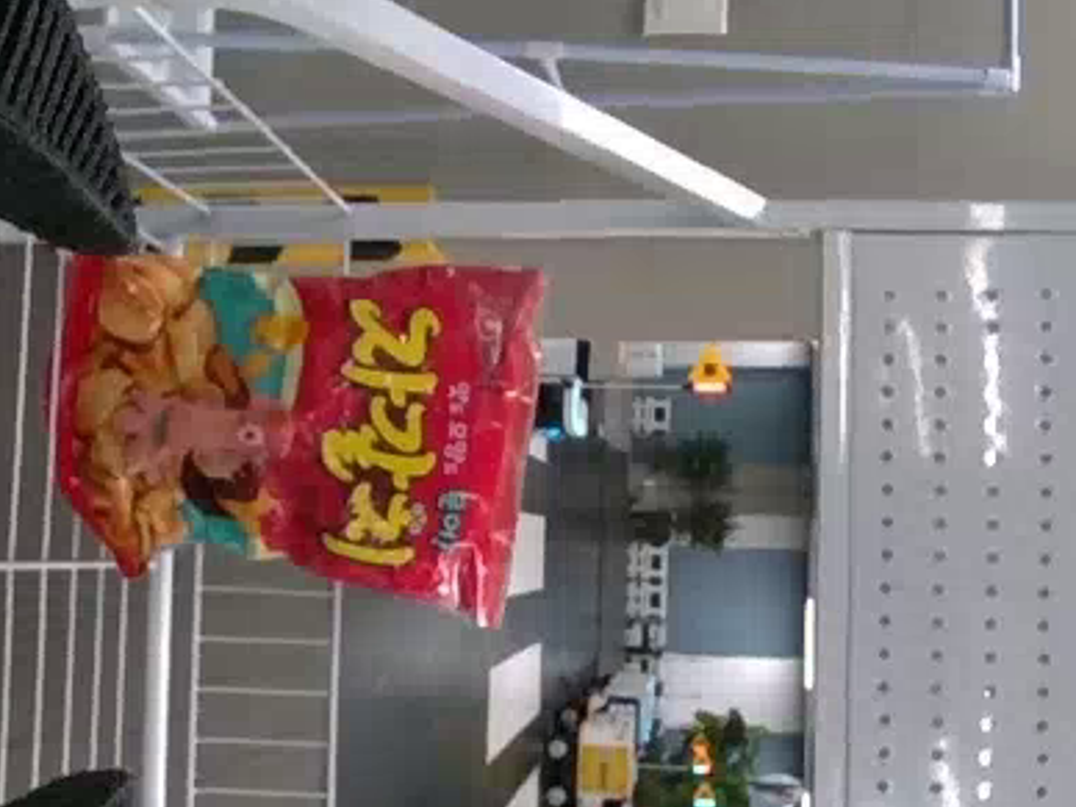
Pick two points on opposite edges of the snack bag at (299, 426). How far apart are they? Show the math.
Physical span ≈ 21.6 cm
Edge pixels: (55, 401), (524, 450)
Apparent span = sqrt((524 - 55)^2 + (450 - 401)^2) = 472 px
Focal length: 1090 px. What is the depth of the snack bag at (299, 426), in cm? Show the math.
Distance = focal length * physical span / apparent span = 1090 * 21.6 / 472 = 49.9 cm
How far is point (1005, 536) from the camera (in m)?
0.526
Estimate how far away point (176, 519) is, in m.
0.500
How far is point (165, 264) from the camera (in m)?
0.491
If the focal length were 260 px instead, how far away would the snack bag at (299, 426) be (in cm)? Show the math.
Distance = focal length * physical span / apparent span = 260 * 21.6 / 472 = 11.9 cm
